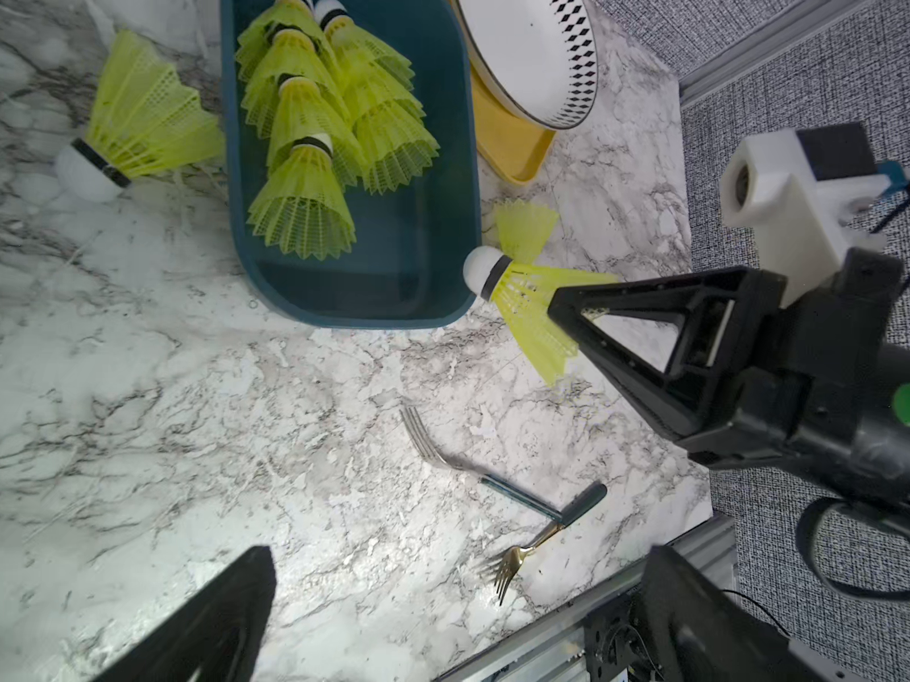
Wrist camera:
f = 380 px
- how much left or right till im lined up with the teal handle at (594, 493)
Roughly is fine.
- 6 inches to the right, more or less.
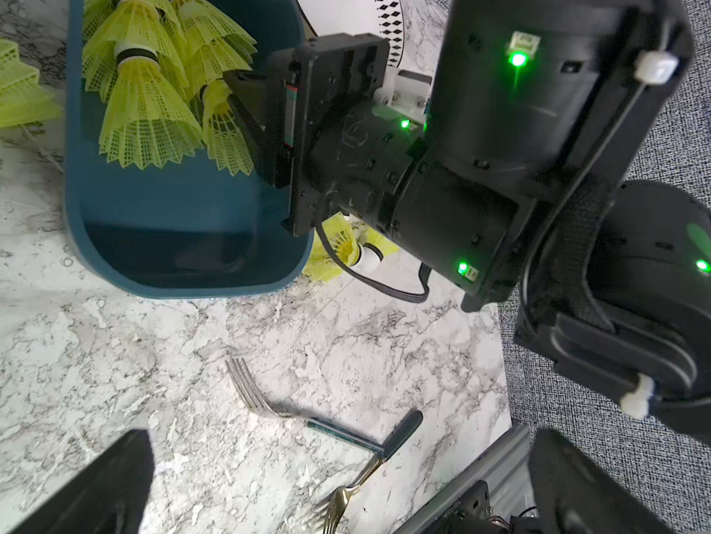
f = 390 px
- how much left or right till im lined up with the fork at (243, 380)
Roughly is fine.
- 3 inches to the left, more or less.
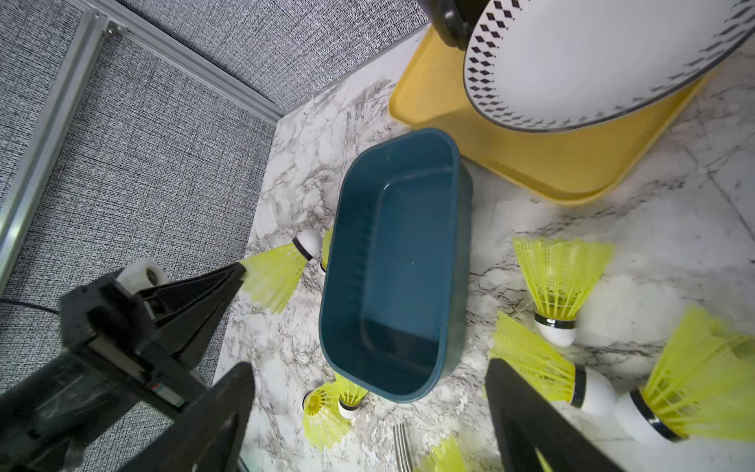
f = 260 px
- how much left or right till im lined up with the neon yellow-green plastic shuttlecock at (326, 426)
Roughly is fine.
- 2 inches to the left, more or less.
